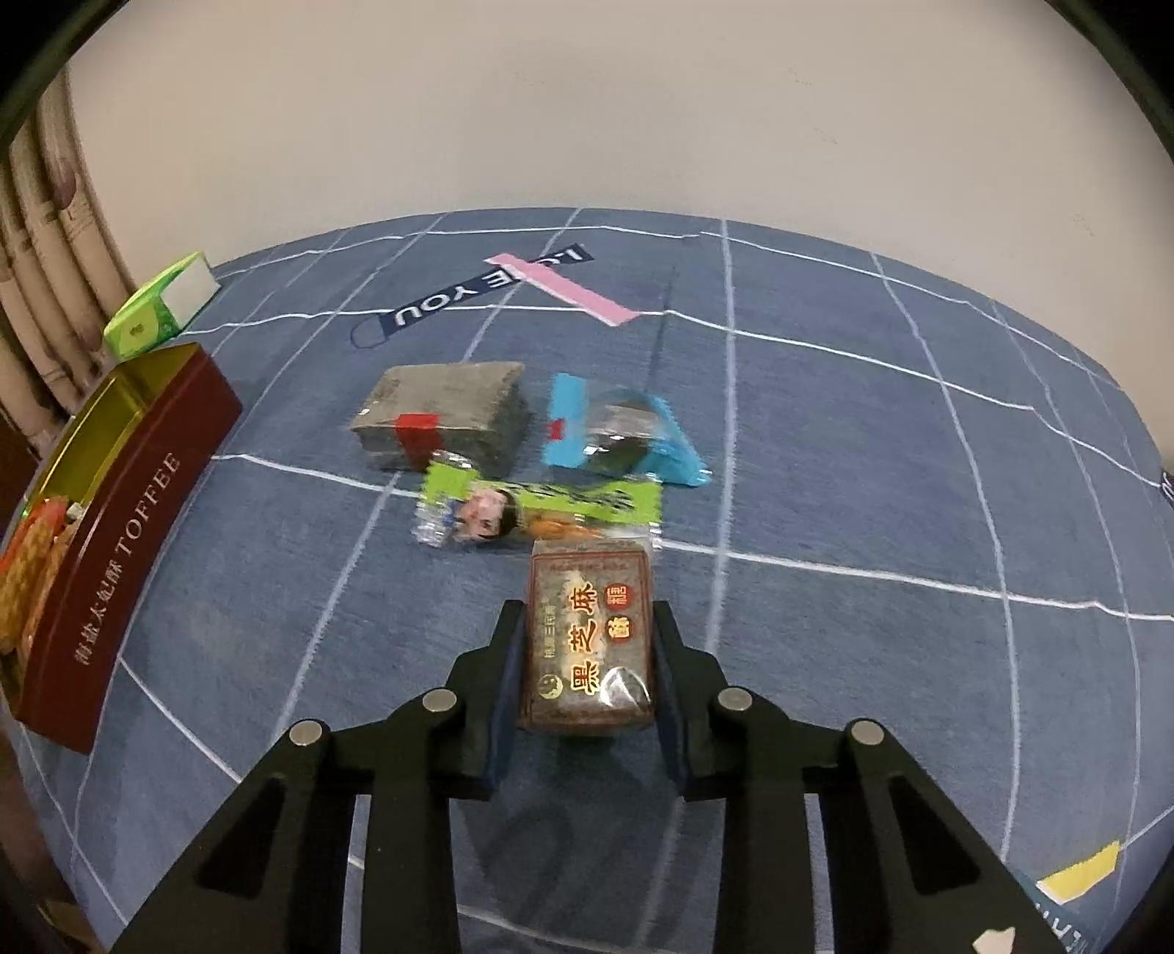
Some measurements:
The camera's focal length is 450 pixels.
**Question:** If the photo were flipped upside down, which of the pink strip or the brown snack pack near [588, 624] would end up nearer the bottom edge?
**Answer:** the pink strip

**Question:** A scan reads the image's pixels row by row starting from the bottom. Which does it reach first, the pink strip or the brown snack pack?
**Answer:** the brown snack pack

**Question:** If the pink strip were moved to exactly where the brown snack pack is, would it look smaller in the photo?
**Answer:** no

